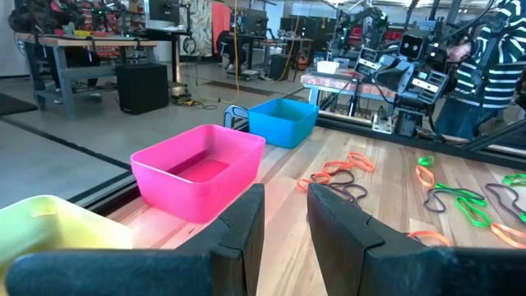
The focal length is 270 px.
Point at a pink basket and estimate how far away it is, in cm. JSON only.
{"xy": [194, 171], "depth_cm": 45.5}
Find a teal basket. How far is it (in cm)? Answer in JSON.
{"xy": [288, 111], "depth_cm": 74.5}
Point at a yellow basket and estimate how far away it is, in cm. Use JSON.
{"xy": [46, 224], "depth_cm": 25.1}
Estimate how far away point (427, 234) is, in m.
0.36
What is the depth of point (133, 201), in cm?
36.7
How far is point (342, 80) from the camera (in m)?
1.69
